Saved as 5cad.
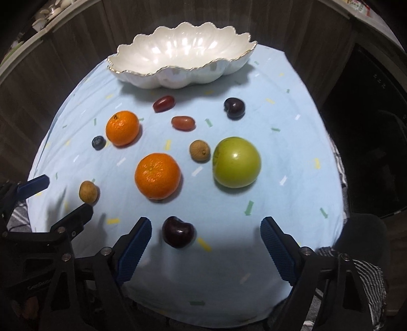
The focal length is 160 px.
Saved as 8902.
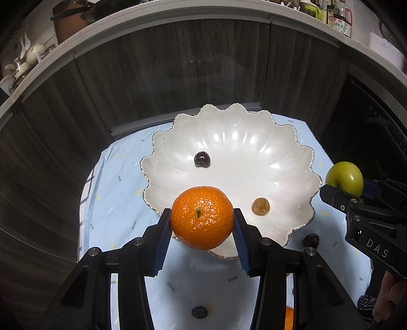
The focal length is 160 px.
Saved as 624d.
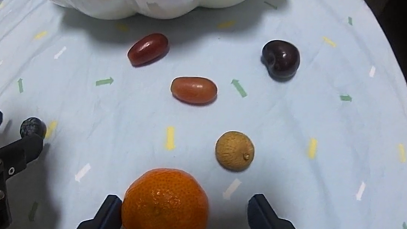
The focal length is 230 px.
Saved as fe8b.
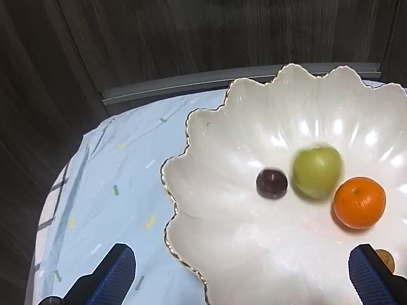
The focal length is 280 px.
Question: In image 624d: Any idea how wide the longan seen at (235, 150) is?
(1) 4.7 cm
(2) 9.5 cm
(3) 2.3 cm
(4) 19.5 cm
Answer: (3)

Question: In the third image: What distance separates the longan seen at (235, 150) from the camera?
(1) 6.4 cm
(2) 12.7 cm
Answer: (2)

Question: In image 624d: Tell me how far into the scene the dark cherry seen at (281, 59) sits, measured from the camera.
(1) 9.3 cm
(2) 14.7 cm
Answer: (2)

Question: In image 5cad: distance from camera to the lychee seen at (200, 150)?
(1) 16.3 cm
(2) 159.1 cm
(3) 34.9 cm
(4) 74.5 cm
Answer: (1)

